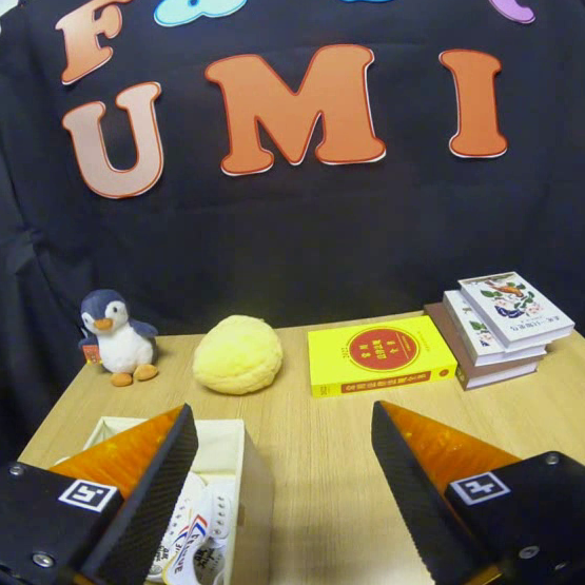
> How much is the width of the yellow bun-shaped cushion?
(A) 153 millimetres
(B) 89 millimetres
(A)
